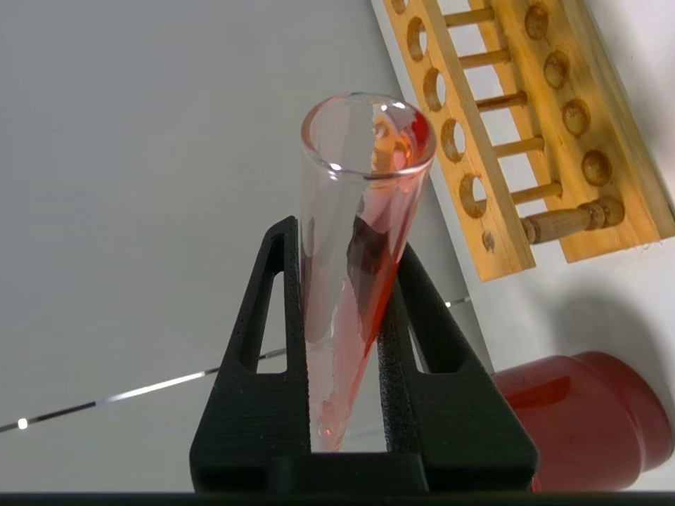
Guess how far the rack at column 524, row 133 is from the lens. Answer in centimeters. about 29.0 centimeters
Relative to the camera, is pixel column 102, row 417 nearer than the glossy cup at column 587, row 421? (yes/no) no
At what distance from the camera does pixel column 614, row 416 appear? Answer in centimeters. about 25.6 centimeters
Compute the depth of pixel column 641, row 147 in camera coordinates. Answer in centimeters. about 23.5 centimeters
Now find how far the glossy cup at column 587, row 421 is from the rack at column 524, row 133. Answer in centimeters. about 16.8 centimeters
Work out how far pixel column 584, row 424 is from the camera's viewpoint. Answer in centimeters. about 25.1 centimeters
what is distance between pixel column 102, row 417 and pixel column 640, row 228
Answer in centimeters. about 40.4 centimeters
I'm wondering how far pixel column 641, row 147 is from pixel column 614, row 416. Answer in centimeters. about 14.1 centimeters
